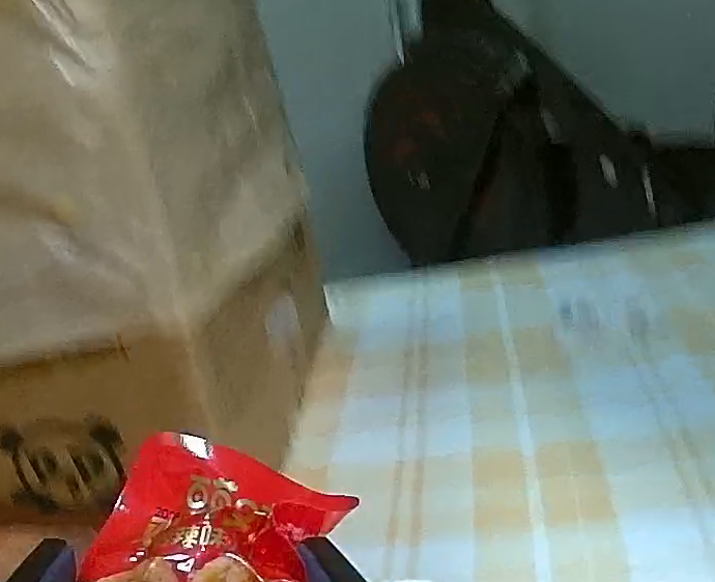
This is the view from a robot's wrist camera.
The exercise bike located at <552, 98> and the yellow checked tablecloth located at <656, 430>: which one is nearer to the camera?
The yellow checked tablecloth
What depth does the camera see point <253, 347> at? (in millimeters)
270 mm
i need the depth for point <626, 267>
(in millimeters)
439 mm
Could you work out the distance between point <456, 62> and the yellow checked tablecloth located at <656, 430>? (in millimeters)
1091 mm
